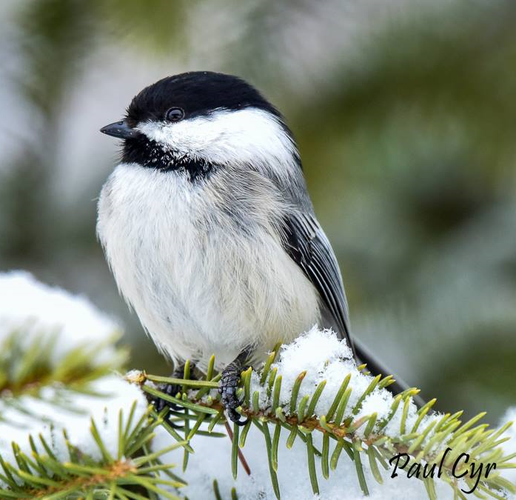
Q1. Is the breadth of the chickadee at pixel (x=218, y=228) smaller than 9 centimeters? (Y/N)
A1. Y

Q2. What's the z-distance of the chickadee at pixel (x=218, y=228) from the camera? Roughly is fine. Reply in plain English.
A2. The chickadee at pixel (x=218, y=228) sits 21 centimeters from the camera.

